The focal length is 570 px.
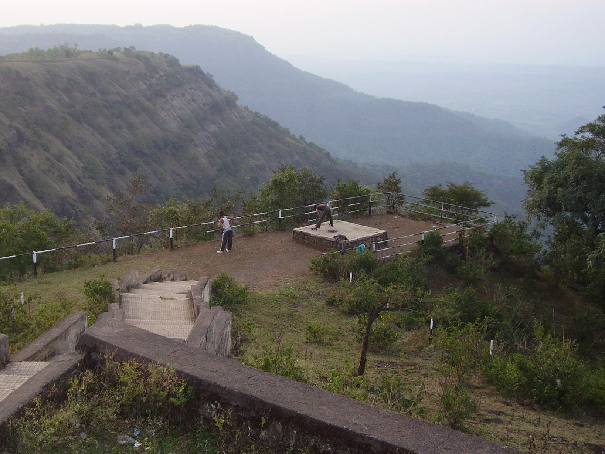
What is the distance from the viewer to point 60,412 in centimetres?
418

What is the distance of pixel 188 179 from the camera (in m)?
73.4

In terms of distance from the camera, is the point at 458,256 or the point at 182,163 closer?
the point at 458,256

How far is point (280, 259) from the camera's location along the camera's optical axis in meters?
14.9

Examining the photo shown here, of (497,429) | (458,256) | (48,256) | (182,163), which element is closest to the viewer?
(497,429)

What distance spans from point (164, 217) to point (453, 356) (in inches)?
449

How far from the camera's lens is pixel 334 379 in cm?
518

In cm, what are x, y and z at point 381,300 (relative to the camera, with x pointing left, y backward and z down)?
(-140, -1007, 131)

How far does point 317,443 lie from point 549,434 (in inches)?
125

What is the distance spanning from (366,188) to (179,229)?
779 cm

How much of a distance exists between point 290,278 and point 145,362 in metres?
8.76

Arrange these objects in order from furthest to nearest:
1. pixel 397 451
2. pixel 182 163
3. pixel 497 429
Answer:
pixel 182 163 > pixel 497 429 > pixel 397 451

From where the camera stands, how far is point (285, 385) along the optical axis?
14.6 feet

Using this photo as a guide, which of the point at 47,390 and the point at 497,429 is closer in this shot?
the point at 47,390

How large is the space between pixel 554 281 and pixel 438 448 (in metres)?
17.7

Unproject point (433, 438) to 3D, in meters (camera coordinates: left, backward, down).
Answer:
(-0.89, -3.86, 1.43)

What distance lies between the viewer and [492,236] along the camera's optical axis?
1912 centimetres

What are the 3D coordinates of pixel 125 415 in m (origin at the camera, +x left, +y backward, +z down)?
(1.43, -4.54, 1.52)

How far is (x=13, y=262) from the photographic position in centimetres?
1280

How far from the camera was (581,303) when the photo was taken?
1895 cm

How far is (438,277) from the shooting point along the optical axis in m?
16.3

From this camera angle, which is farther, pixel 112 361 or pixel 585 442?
pixel 585 442

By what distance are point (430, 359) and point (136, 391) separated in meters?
5.56
